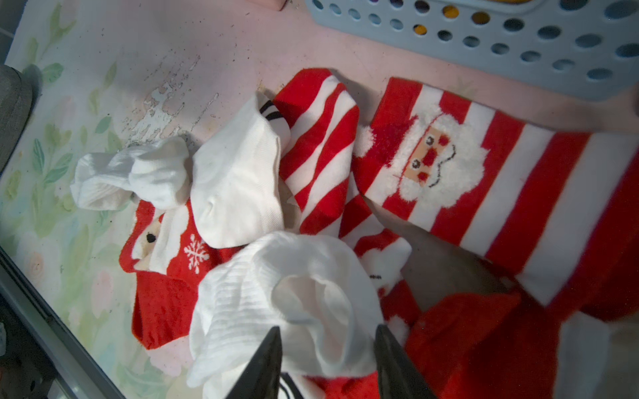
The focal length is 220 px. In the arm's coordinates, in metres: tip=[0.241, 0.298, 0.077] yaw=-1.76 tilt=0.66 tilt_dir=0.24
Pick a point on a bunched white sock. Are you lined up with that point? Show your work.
Bunched white sock: pixel (277, 293)
Where the gripper would land, going straight down: (323, 334)
Gap right in the picture ≈ -0.019 m
Gap up in the picture ≈ 0.016 m
Picture right, in the arm's axes = (cos(yaw), sin(yaw)) = (cos(-1.76), sin(-1.76)) = (-0.188, -0.982)
Picture up, in the arm's axes = (-sin(yaw), cos(yaw)) = (0.982, -0.188)
Move = gap right × picture right + gap up × picture up = -0.019 × (-0.188, -0.982) + 0.016 × (0.982, -0.188) = (0.019, 0.016) m
New position = tip + move = (0.241, 0.298) + (0.019, 0.016) = (0.260, 0.314) m
Distance to move = √(0.019² + 0.016²) = 0.025 m
Lined up (within 0.02 m)? 0.025 ≥ 0.02, so no
